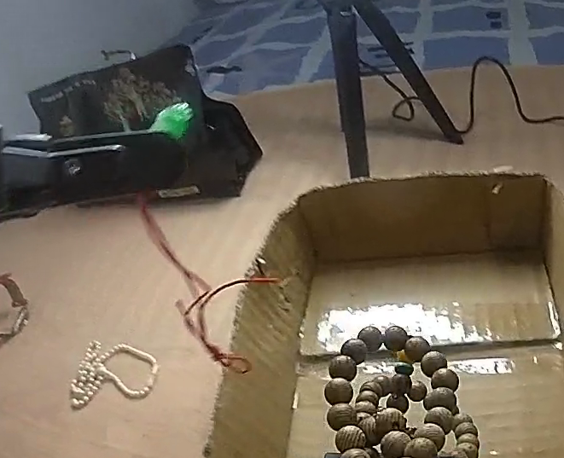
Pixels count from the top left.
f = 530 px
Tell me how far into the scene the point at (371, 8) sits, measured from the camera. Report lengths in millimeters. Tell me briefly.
About 385mm.

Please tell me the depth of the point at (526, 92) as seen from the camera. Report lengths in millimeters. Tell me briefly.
Roughly 490mm from the viewpoint.

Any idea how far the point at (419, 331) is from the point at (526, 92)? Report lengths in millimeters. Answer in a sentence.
They're about 329mm apart.

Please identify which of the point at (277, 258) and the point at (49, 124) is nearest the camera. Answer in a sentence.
Pretty sure it's the point at (277, 258).

